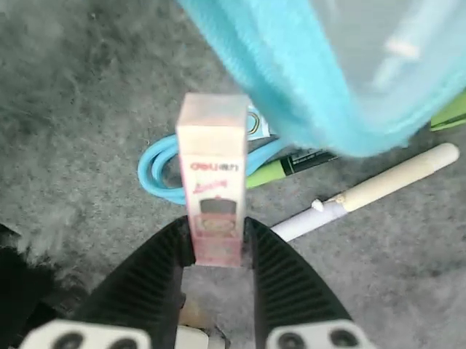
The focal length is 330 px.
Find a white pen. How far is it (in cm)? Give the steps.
Pixel: (378, 185)
Endpoints: (362, 183), (371, 202)
Size in the image = sqrt((371 - 362)^2 + (202 - 183)^2) = 21 px
Real size: about 1.2 cm
Distance = focal length * real size / size in the image = 330 * 1.2 / 21 = 18.9 cm
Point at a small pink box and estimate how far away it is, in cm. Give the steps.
Pixel: (212, 175)
Endpoints: (182, 179), (244, 180)
Size in the image = sqrt((244 - 182)^2 + (180 - 179)^2) = 62 px
Real size: about 2.0 cm
Distance = focal length * real size / size in the image = 330 * 2.0 / 62 = 10.6 cm
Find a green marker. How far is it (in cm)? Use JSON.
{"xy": [280, 169], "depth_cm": 18.2}
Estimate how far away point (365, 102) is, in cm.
16.7
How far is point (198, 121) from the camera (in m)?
0.09
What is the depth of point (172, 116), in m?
0.18
